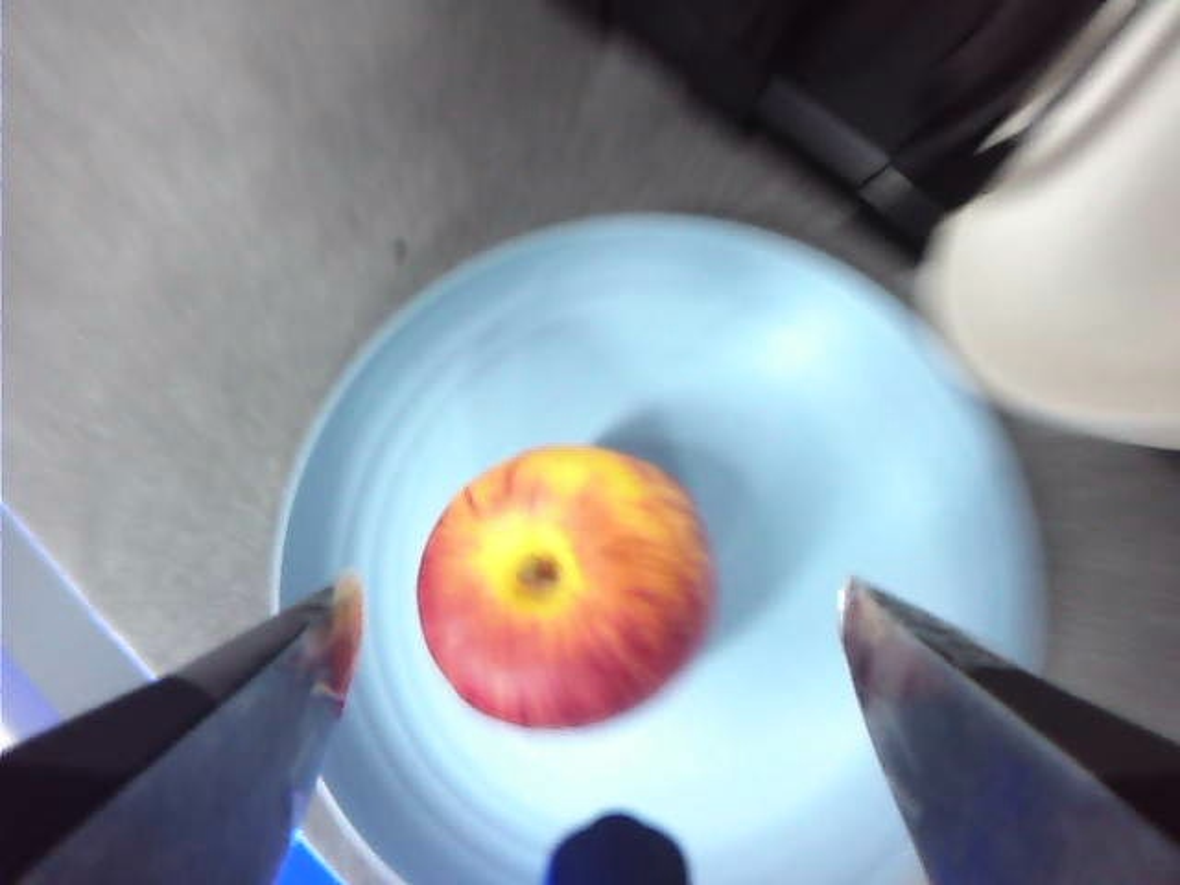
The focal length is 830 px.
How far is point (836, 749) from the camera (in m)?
0.230
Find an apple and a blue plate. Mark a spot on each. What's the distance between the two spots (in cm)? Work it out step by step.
Apple: pixel (563, 581), depth ≈ 18.2 cm
Blue plate: pixel (830, 424), depth ≈ 23.4 cm
Difference across the image ≈ 8.1 cm
Depth difference = 23.4 - 18.2 = 5.2 cm
Straight-line distance = sqrt(difference across the image^2 + depth difference^2) = sqrt(8.1^2 + 5.2^2) = 9.6 cm
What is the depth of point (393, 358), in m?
0.244
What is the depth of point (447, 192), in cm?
26.4
